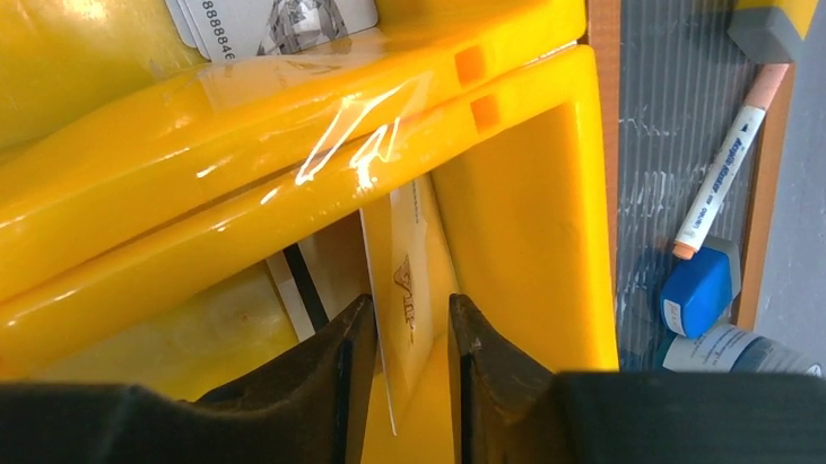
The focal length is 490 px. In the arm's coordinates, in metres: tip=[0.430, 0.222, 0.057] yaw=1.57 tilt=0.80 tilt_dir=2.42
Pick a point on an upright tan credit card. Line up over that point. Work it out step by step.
Upright tan credit card: at (408, 268)
Going straight down, the gripper lands at: (405, 301)
Gap right in the image ≈ 0.004 m
Gap up in the image ≈ 0.009 m
Image right, in the arm's axes = (cos(yaw), sin(yaw)) = (cos(1.57), sin(1.57)) = (0.001, 1.000)
Image up, in the arm's axes = (-sin(yaw), cos(yaw)) = (-1.000, 0.001)
Move = gap right · image right + gap up · image up = 0.004 · (0.001, 1.000) + 0.009 · (-1.000, 0.001) = (-0.009, 0.004) m
Target = tip + move = (0.430, 0.222) + (-0.009, 0.004) = (0.421, 0.226) m
Distance to move = √((-0.009)² + 0.004²) = 0.010 m
Lined up to begin with (within 0.02 m)? 0.010 < 0.02, so yes
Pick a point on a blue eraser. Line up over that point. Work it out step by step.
Blue eraser: at (700, 291)
Going straight down, the gripper lands at: (405, 301)
Gap right in the image ≈ 0.194 m
Gap up in the image ≈ -0.044 m, ignoring height (the point only appears above the landing spot because of the viewpoint)
Image right, in the arm's axes = (cos(yaw), sin(yaw)) = (cos(1.57), sin(1.57)) = (0.001, 1.000)
Image up, in the arm's axes = (-sin(yaw), cos(yaw)) = (-1.000, 0.001)
Move = gap right · image right + gap up · image up = 0.194 · (0.001, 1.000) + (-0.044) · (-1.000, 0.001) = (0.044, 0.194) m
Target = tip + move = (0.430, 0.222) + (0.044, 0.194) = (0.474, 0.416) m
Distance to move = √(0.044² + 0.194²) = 0.199 m
Lined up to begin with (within 0.02 m)? 0.199 ≥ 0.02, so no
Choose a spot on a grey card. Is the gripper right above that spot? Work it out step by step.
Grey card: at (272, 9)
Going straight down, the gripper lands at: (405, 301)
Gap right in the image ≈ -0.023 m
Gap up in the image ≈ 0.085 m
Image right, in the arm's axes = (cos(yaw), sin(yaw)) = (cos(1.57), sin(1.57)) = (0.001, 1.000)
Image up, in the arm's axes = (-sin(yaw), cos(yaw)) = (-1.000, 0.001)
Move = gap right · image right + gap up · image up = -0.023 · (0.001, 1.000) + 0.085 · (-1.000, 0.001) = (-0.085, -0.023) m
Target = tip + move = (0.430, 0.222) + (-0.085, -0.023) = (0.345, 0.199) m
Distance to move = √((-0.085)² + (-0.023)²) = 0.088 m
Lined up (within 0.02 m)? 0.088 ≥ 0.02, so no
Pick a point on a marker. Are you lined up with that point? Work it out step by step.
Marker: at (723, 178)
Going straight down, the gripper lands at: (405, 301)
Gap right in the image ≈ 0.215 m
Gap up in the image ≈ 0.016 m
Image right, in the arm's axes = (cos(yaw), sin(yaw)) = (cos(1.57), sin(1.57)) = (0.001, 1.000)
Image up, in the arm's axes = (-sin(yaw), cos(yaw)) = (-1.000, 0.001)
Move = gap right · image right + gap up · image up = 0.215 · (0.001, 1.000) + 0.016 · (-1.000, 0.001) = (-0.016, 0.215) m
Target = tip + move = (0.430, 0.222) + (-0.016, 0.215) = (0.414, 0.437) m
Distance to move = √((-0.016)² + 0.215²) = 0.216 m
Lined up (within 0.02 m)? 0.216 ≥ 0.02, so no
